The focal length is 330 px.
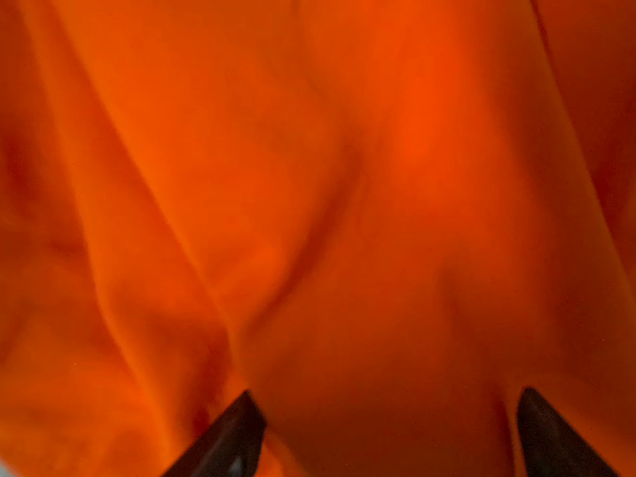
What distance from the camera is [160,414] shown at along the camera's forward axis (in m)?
0.099

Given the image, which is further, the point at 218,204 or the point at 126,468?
the point at 126,468

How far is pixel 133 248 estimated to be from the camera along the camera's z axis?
8.8 centimetres

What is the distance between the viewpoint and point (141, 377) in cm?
9.6

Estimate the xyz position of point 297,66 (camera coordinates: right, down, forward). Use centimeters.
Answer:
(-0.4, -4.0, 8.1)

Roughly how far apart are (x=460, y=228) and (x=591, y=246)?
1.58 inches

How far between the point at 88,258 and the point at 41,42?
0.150ft

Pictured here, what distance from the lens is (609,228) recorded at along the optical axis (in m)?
0.083

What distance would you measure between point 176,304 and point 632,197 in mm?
135

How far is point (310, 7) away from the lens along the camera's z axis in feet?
0.257

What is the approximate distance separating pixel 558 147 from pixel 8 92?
13.1 centimetres

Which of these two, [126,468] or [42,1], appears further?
[126,468]

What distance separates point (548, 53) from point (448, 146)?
1.52 inches

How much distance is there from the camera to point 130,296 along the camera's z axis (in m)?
0.089

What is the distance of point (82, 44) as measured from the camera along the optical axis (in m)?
0.077

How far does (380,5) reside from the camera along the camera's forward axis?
0.253 feet

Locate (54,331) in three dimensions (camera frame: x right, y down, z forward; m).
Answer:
(-0.063, 0.021, 0.098)

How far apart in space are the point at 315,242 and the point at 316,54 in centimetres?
4.4

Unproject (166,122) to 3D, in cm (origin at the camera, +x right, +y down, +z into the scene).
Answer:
(-3.3, -2.5, 8.1)

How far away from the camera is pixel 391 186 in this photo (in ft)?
0.289
